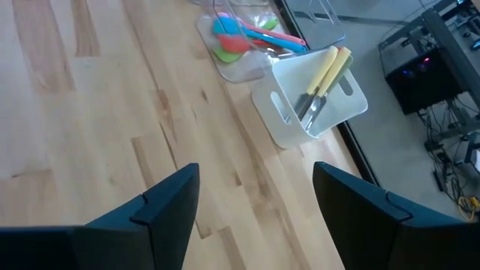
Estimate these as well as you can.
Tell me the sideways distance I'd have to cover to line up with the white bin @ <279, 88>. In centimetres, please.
5.0 centimetres to the right
